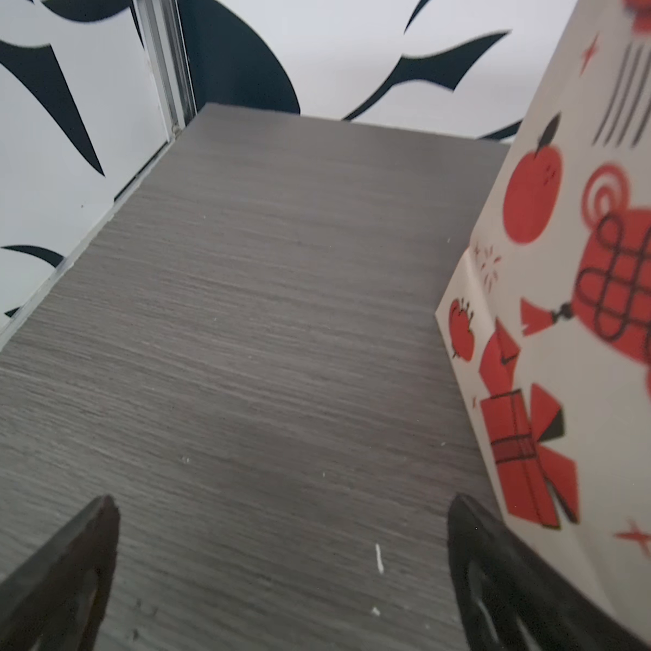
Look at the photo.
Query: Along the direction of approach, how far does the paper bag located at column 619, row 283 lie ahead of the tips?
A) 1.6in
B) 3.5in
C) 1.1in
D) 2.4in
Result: C) 1.1in
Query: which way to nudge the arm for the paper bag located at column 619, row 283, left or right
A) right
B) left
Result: A) right
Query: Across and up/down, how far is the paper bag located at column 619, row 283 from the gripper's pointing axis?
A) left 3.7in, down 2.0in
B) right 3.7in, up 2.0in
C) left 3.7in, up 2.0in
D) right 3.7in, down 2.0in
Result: B) right 3.7in, up 2.0in
